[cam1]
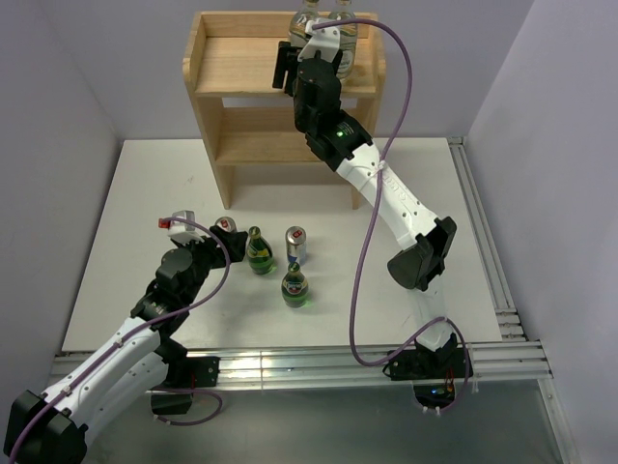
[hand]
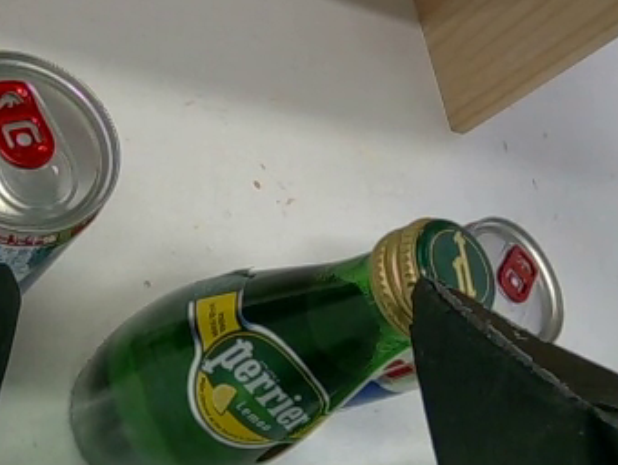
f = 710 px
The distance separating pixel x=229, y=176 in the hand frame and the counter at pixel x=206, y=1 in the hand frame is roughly 11.6 cm.
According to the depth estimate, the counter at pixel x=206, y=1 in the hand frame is 41.6 cm from the camera.
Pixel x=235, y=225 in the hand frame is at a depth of 36.8 cm.
